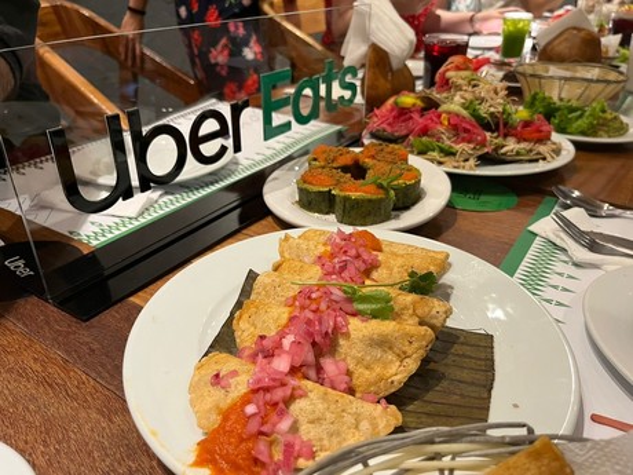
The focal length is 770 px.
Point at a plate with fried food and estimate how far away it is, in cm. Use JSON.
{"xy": [222, 380], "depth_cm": 45.2}
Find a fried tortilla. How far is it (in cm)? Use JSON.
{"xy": [307, 410], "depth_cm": 44.0}
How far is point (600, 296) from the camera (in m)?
0.53
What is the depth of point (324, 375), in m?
0.47
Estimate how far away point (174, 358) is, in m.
0.48
